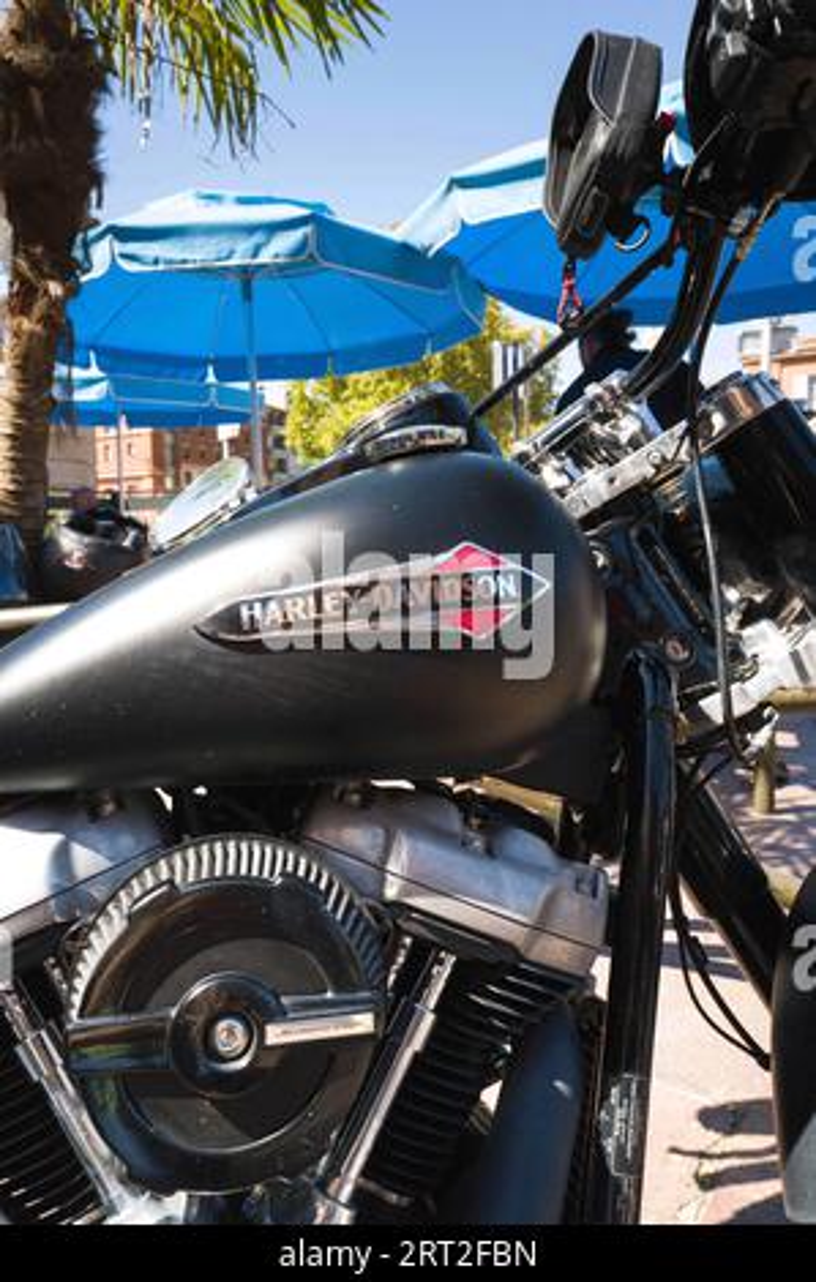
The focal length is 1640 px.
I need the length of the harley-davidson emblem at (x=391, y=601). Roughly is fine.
about 0.19m
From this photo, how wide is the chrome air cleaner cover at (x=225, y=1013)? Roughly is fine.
about 0.19m
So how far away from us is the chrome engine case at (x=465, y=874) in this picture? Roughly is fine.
about 0.89m
